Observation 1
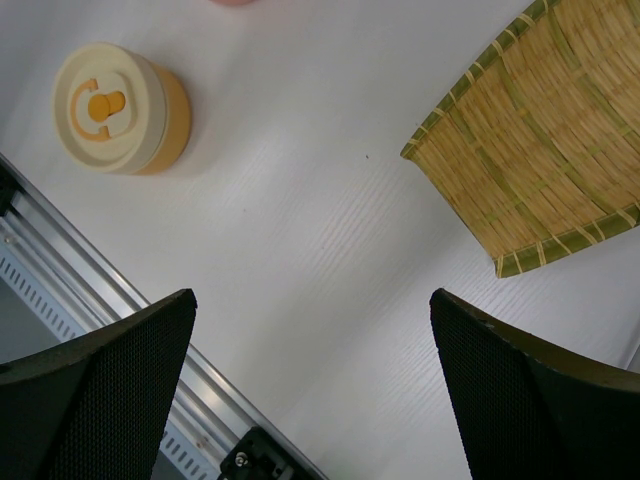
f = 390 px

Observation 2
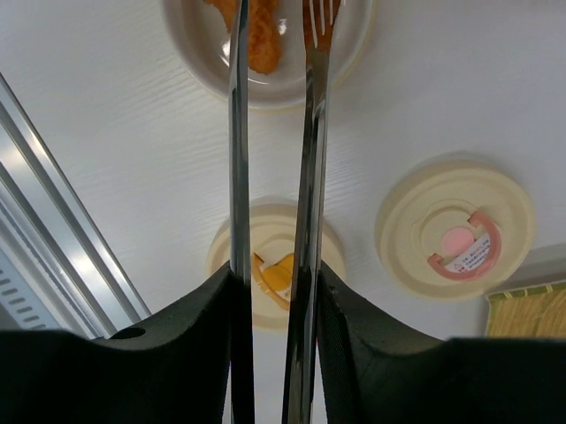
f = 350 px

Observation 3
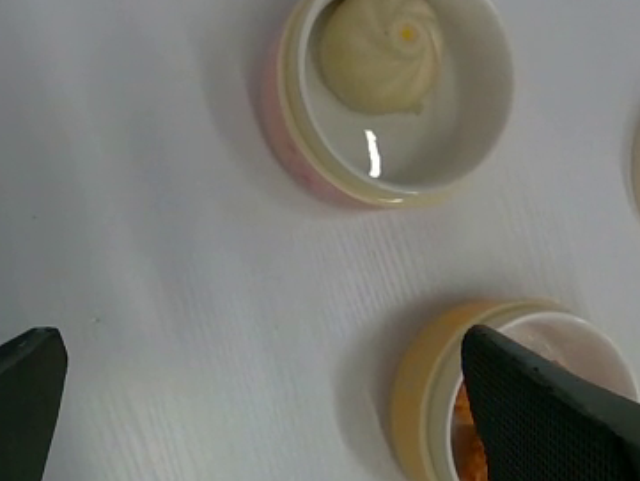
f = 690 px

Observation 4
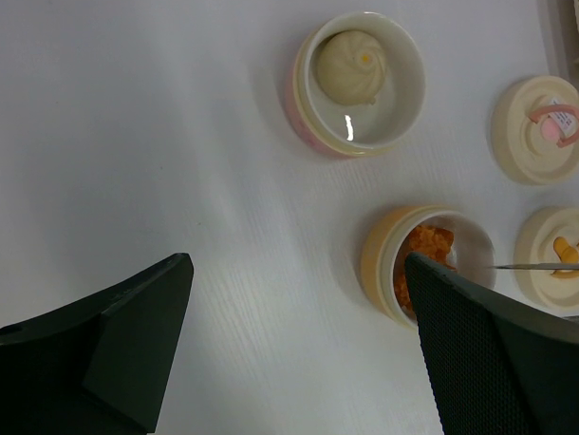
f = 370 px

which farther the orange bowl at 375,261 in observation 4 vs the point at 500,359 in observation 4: The orange bowl at 375,261 in observation 4
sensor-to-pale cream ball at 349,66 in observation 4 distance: 29.3 cm
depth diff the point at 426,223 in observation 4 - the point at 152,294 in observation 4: 23.3 cm
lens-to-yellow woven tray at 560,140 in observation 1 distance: 29.1 cm
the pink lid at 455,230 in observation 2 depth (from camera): 25.8 cm
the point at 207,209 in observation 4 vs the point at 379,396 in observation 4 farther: The point at 379,396 in observation 4
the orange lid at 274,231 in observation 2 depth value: 27.0 cm
